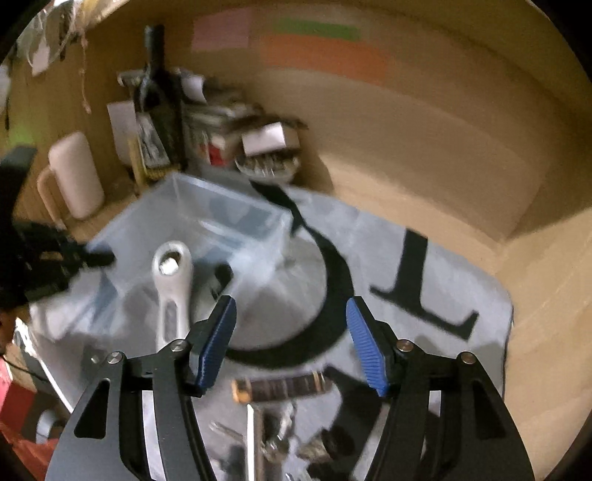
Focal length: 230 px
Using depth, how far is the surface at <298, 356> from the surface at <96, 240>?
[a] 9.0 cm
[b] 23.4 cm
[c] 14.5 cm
b
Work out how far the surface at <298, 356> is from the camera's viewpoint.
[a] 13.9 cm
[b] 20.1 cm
b
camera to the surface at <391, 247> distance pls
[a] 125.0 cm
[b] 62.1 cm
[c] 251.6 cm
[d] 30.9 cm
d
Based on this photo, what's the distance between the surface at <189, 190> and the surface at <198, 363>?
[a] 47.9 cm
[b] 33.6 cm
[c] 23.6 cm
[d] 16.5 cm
c
